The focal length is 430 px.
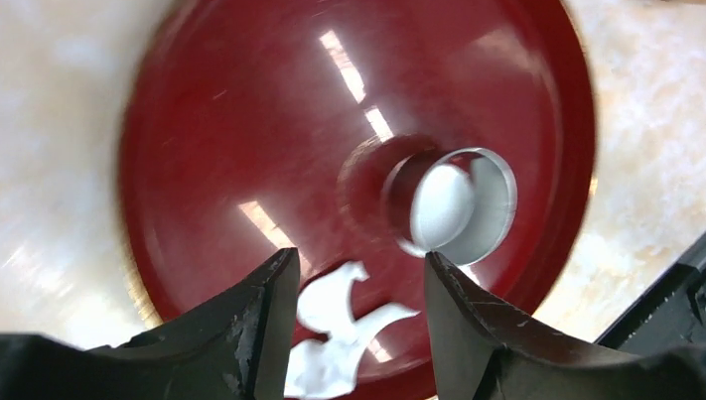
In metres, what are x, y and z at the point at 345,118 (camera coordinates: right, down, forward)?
(-0.005, -0.046, 0.246)

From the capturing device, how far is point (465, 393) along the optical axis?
8.5 centimetres

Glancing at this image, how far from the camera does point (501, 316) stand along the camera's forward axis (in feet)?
0.29

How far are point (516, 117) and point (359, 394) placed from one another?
217 millimetres

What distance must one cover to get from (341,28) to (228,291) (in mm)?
174

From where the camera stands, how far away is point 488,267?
31.5 centimetres

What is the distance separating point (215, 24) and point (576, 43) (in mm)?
217

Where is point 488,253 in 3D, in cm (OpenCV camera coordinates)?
(8.3, 3.3, 26.1)

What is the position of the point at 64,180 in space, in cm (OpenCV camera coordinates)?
(-13.6, -0.9, 20.3)

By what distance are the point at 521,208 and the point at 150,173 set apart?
0.25m

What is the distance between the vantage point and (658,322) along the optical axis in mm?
430

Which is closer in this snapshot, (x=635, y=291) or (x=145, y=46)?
(x=145, y=46)

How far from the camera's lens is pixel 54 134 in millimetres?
197

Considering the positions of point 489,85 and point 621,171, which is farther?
point 621,171

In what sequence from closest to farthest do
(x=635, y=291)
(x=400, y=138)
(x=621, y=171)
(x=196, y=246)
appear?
1. (x=196, y=246)
2. (x=400, y=138)
3. (x=621, y=171)
4. (x=635, y=291)

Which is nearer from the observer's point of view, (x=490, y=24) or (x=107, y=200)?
(x=107, y=200)

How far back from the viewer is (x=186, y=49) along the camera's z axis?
0.676ft

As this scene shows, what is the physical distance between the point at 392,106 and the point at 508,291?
0.18 metres

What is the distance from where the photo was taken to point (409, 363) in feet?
1.01

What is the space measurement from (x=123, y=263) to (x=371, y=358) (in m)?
0.17

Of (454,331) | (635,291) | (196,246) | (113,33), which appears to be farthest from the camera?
(635,291)

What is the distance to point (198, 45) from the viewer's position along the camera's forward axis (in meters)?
0.21

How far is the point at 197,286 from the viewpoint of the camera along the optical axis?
23.6cm
